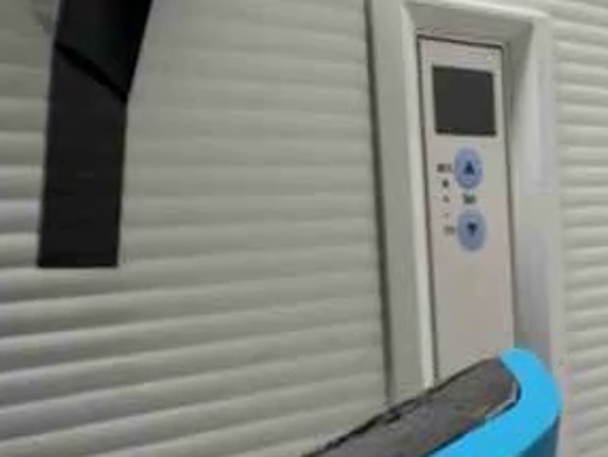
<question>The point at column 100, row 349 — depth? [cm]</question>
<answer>16.7cm</answer>
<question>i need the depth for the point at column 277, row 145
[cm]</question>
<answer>18.4cm</answer>
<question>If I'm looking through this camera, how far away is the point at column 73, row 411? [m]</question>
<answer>0.164m</answer>
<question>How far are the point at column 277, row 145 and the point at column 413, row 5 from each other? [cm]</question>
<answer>4.4cm</answer>
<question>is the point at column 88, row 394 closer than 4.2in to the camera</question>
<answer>nope</answer>
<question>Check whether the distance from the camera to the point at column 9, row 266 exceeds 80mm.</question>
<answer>yep</answer>
